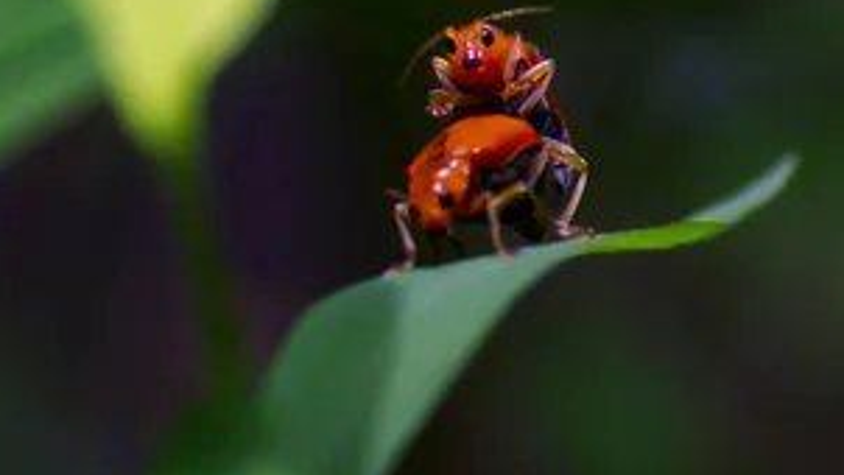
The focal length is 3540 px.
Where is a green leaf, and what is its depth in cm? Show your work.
Location: (415, 361)
Edges: (280, 456), (789, 160)
Size in pixels = sqrt((789 - 280)**2 + (456 - 160)**2) = 589 px
True size ~ 2.1 cm
Depth = focal length * true size / size in pixels = 3540 * 2.1 / 589 = 12.6 cm
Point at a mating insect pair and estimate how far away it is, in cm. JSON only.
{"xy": [493, 143], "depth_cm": 13.6}
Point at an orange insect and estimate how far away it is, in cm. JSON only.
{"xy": [507, 90], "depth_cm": 14.3}
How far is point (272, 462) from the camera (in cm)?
12.8
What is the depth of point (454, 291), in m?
0.12
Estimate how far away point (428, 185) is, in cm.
13.6
